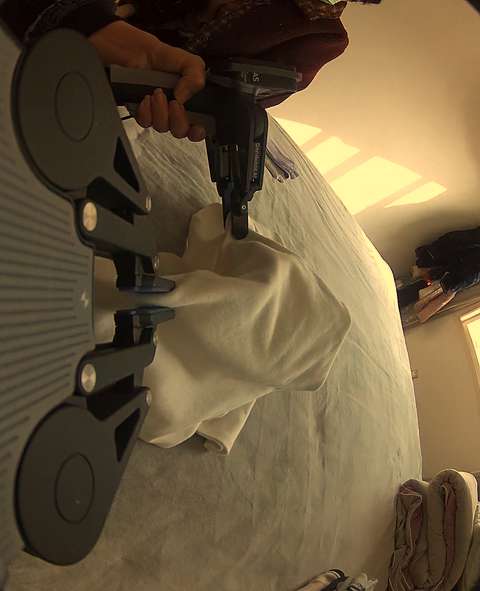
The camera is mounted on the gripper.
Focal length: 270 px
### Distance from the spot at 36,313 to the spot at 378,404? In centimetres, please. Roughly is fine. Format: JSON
{"estimate_cm": 87}

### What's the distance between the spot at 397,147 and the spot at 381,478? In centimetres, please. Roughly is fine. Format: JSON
{"estimate_cm": 214}

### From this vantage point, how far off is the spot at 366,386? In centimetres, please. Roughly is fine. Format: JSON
{"estimate_cm": 67}

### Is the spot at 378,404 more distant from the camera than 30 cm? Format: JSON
{"estimate": true}

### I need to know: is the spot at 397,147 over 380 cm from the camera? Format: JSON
{"estimate": false}

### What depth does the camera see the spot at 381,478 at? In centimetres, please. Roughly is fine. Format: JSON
{"estimate_cm": 56}

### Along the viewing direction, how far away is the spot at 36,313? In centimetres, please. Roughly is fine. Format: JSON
{"estimate_cm": 4}

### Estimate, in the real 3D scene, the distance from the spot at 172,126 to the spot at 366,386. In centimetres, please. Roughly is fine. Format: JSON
{"estimate_cm": 75}

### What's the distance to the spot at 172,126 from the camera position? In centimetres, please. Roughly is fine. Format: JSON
{"estimate_cm": 22}

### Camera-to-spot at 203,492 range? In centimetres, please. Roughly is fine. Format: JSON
{"estimate_cm": 24}

